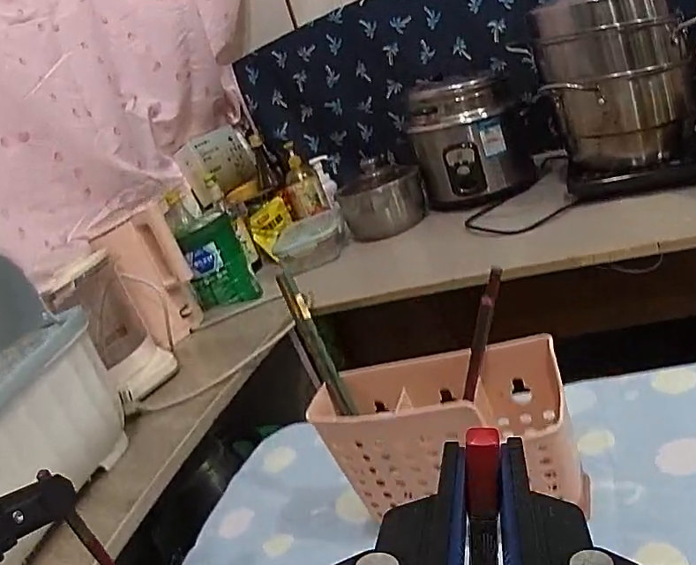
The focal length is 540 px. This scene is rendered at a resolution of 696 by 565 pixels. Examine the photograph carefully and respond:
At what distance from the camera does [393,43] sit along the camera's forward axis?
127.0 cm

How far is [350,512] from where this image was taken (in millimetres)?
502

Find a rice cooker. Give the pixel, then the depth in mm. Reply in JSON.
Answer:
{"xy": [473, 148], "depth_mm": 1035}

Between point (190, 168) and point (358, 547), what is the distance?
1119 mm

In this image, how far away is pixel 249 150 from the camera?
1527mm

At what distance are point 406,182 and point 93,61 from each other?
0.761 m

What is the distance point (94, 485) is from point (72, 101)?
0.752 meters

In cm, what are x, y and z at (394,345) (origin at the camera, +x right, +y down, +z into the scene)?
(9.0, 12.3, 106.1)

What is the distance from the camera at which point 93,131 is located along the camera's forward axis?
1031 mm

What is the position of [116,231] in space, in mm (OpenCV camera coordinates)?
(-411, -93, 901)

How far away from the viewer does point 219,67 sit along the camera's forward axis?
138.5 centimetres

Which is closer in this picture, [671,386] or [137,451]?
[671,386]

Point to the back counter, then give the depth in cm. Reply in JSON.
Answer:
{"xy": [658, 236], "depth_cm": 69.2}

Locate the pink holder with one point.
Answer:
(444,431)

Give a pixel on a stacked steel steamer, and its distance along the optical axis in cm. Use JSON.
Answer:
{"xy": [609, 78], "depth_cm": 78.7}

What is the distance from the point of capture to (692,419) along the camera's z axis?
0.407m

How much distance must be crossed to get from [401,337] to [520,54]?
0.716m

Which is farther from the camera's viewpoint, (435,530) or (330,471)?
(330,471)

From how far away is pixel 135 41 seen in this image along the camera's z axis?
1166 millimetres

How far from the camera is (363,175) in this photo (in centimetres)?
115.9
